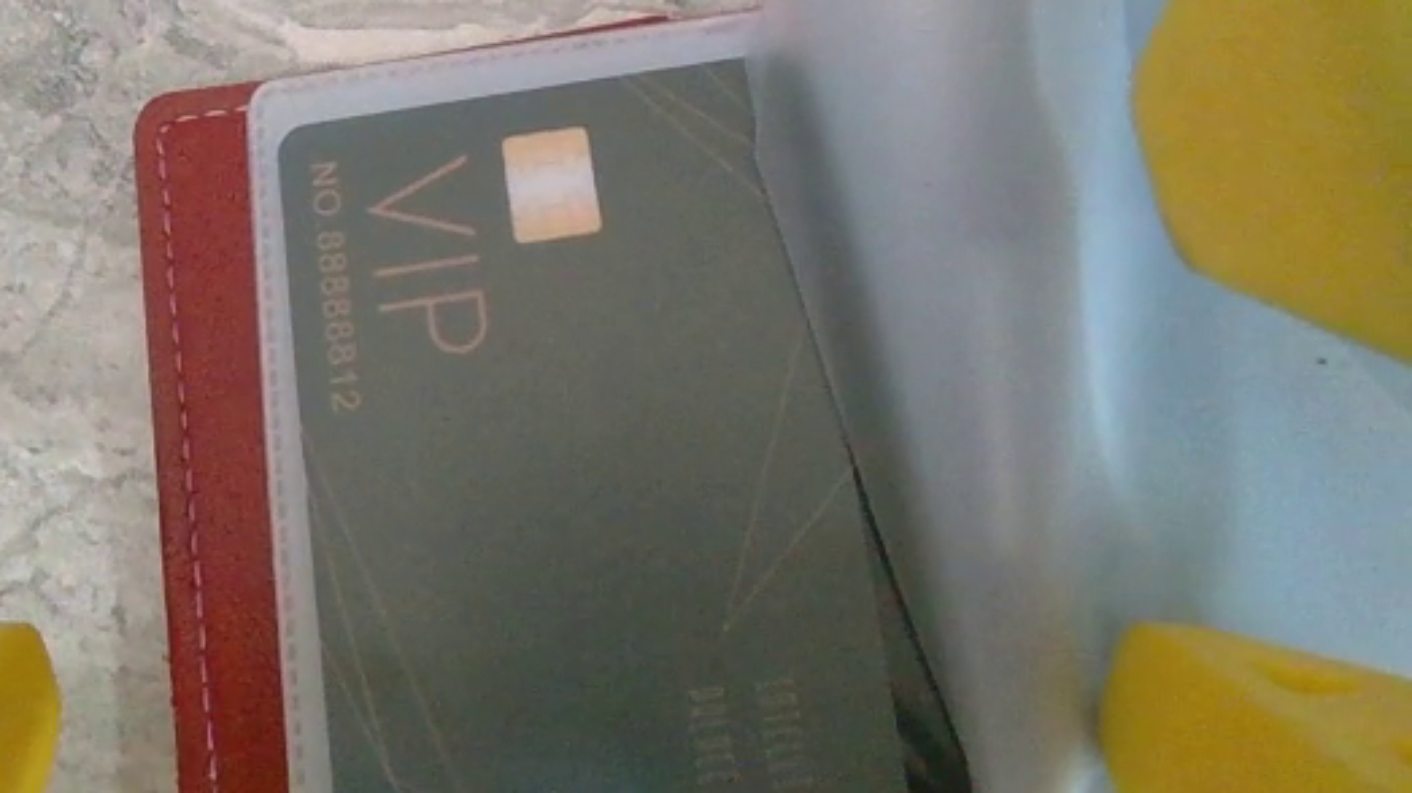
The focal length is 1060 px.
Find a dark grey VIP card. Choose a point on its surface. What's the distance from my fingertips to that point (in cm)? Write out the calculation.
Where the fingertips would meet: at (576, 685), depth ~ 9.3 cm
Dark grey VIP card: at (598, 589), depth ~ 9.4 cm
Forward = object depth - fingertip depth = 9.4 - 9.3 = 0.1 cm
Right of the fingertips ~ 0.2 cm
Down from the fingertips ~ -0.8 cm
Distance = sqrt(forward**2 + right**2 + down**2) = sqrt(0.1**2 + 0.2**2 + (-0.8)**2) = 0.8 cm
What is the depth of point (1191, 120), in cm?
6.8
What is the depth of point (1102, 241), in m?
0.093
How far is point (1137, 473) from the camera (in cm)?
9.5
